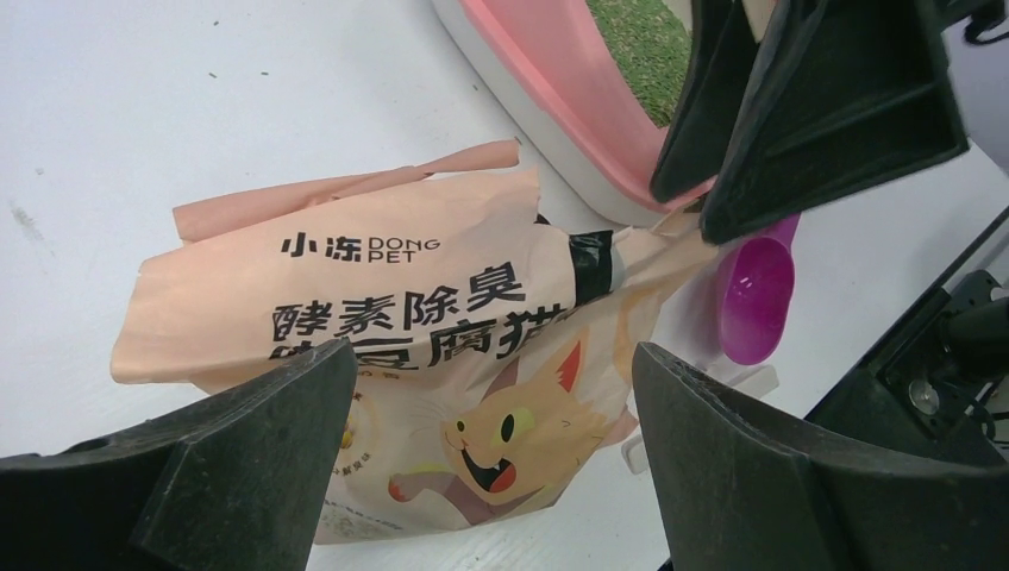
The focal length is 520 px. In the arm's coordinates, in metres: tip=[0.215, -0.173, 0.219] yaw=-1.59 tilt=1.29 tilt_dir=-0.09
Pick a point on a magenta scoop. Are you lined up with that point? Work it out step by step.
Magenta scoop: at (754, 278)
Going straight down, the gripper lands at: (463, 393)
Gap right in the picture ~ 0.255 m
Gap up in the picture ~ 0.132 m
Picture right, in the arm's axes = (cos(yaw), sin(yaw)) = (cos(-1.59), sin(-1.59)) = (-0.019, -1.000)
Picture up, in the arm's axes = (-sin(yaw), cos(yaw)) = (1.000, -0.019)
Move = gap right * picture right + gap up * picture up = 0.255 * (-0.019, -1.000) + 0.132 * (1.000, -0.019) = (0.127, -0.258) m
New position = tip + move = (0.215, -0.173) + (0.127, -0.258) = (0.342, -0.431) m
Length of the move = sqrt(0.127**2 + (-0.258)**2) = 0.288 m
Lined up (within 0.02 m)? 0.288 >= 0.02, so no
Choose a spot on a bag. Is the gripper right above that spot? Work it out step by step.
Bag: at (492, 309)
Going straight down, the gripper lands at: (463, 393)
Gap right in the picture ~ 0.005 m
Gap up in the picture ~ 0.025 m
Picture right, in the arm's axes = (cos(yaw), sin(yaw)) = (cos(-1.59), sin(-1.59)) = (-0.019, -1.000)
Picture up, in the arm's axes = (-sin(yaw), cos(yaw)) = (1.000, -0.019)
Move = gap right * picture right + gap up * picture up = 0.005 * (-0.019, -1.000) + 0.025 * (1.000, -0.019) = (0.025, -0.005) m
New position = tip + move = (0.215, -0.173) + (0.025, -0.005) = (0.240, -0.178) m
Length of the move = sqrt(0.025**2 + (-0.005)**2) = 0.025 m
Lined up (within 0.02 m)? 0.025 >= 0.02, so no
